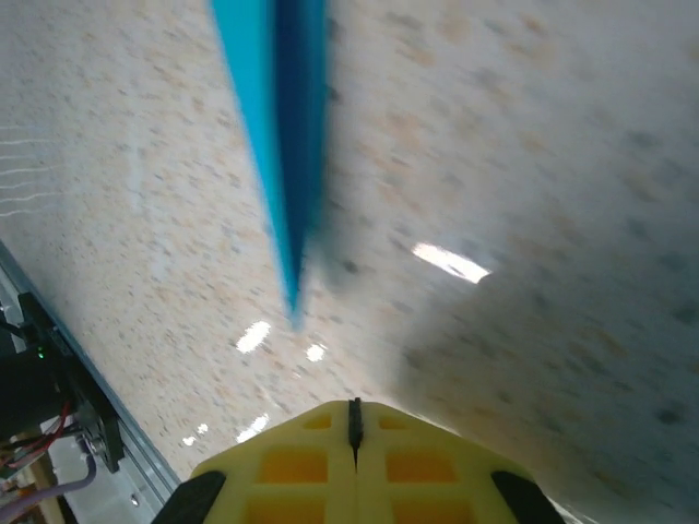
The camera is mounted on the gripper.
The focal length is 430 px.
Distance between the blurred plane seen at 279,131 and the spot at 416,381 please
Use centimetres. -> 6.0 cm
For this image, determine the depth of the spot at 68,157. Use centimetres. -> 21.7 cm
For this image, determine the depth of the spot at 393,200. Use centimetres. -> 8.5 cm
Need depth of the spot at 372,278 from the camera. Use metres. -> 0.094 m
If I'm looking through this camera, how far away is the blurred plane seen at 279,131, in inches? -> 3.2 in
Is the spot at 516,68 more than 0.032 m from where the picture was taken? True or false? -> true
